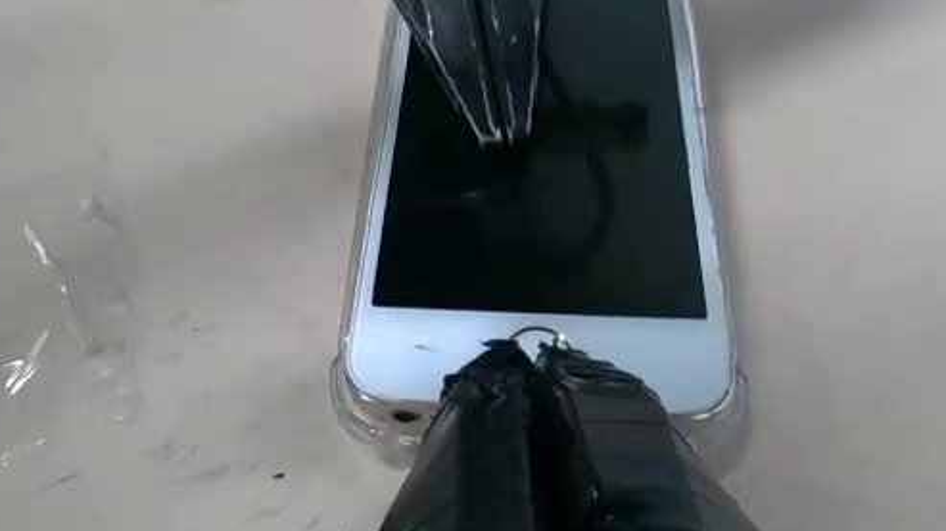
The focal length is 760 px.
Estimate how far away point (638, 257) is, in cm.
11.7
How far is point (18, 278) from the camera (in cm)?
12.6
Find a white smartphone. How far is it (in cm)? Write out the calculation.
Position in the image: (578, 234)
Edges: (368, 174), (706, 159)
Span in the image = √((706 - 368)² + (174 - 159)²) = 338 px
True span ≈ 5.6 cm
Distance = focal length × true span / span in the image = 760 × 5.6 / 338 = 12.6 cm
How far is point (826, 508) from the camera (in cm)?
10.4
